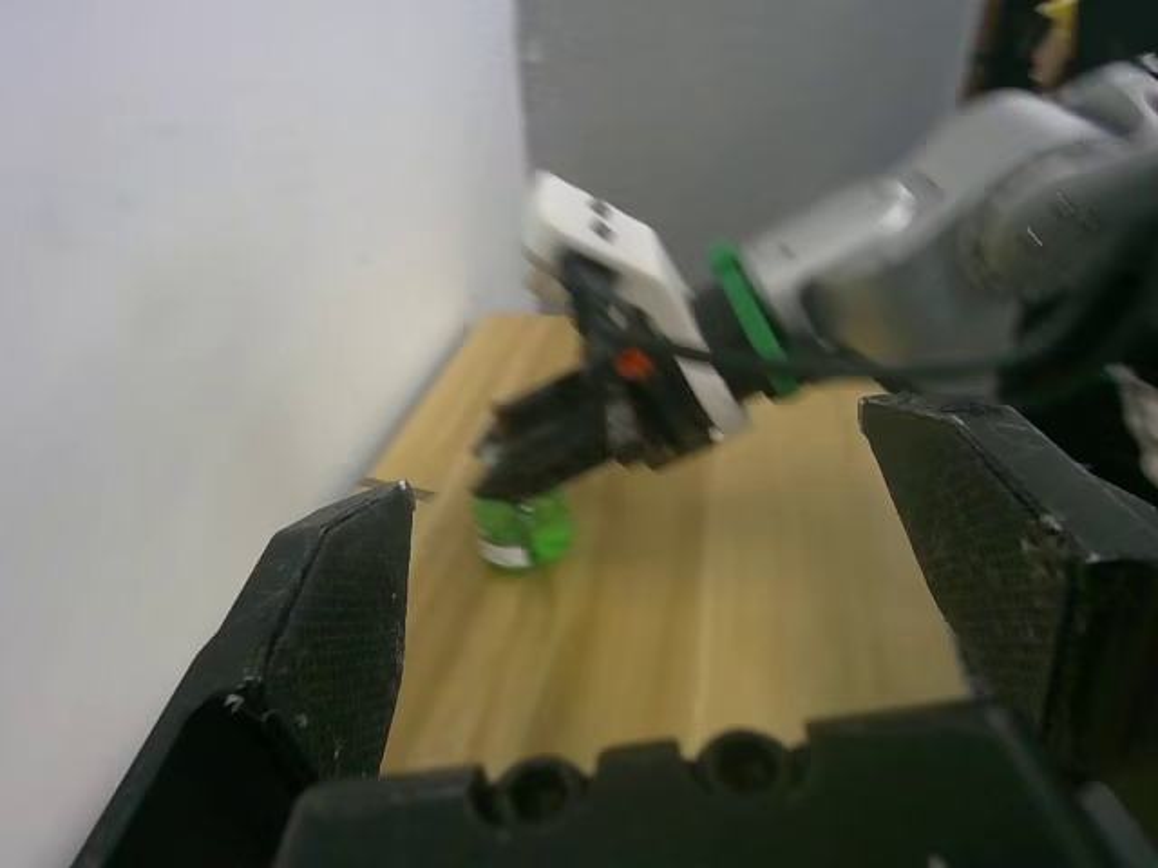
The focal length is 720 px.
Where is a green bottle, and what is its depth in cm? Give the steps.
Pixel: (525, 530)
Edge pixels: (480, 537), (570, 528)
Span in the image = sqrt((570 - 480)**2 + (537 - 528)**2) = 90 px
True span ~ 4.1 cm
Distance from the camera = focal length * true span / span in the image = 720 * 4.1 / 90 = 32.8 cm
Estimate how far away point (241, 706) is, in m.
0.063
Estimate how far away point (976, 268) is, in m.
0.234
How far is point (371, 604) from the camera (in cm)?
8.6
